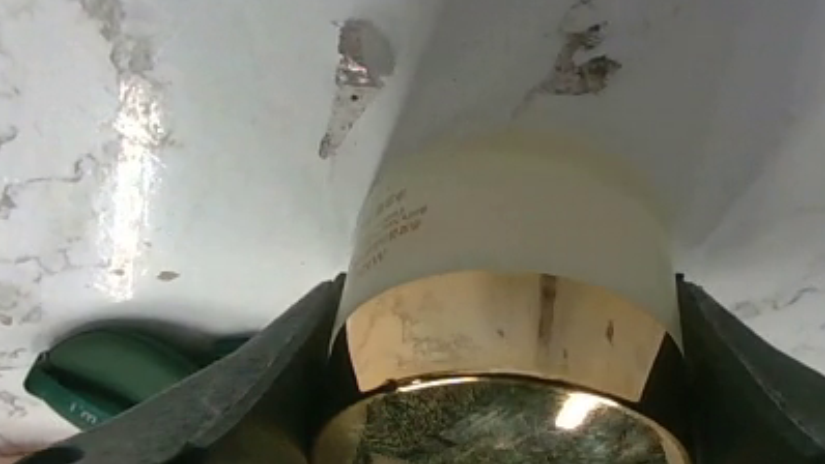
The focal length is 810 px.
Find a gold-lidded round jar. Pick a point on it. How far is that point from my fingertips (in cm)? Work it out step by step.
Where the fingertips would meet: pixel (507, 302), depth ≈ 14.9 cm
Gold-lidded round jar: pixel (502, 415), depth ≈ 10.5 cm
Forward = object depth - fingertip depth = 10.5 - 14.9 = -4.4 cm
Right of the fingertips ≈ 0.0 cm
Down from the fingertips ≈ 0.9 cm
Distance = √(forward² + right² + down²) = √((-4.4)² + 0.0² + 0.9²) = 4.5 cm
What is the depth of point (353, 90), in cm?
13.0
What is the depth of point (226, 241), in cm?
15.4
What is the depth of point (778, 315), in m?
0.166
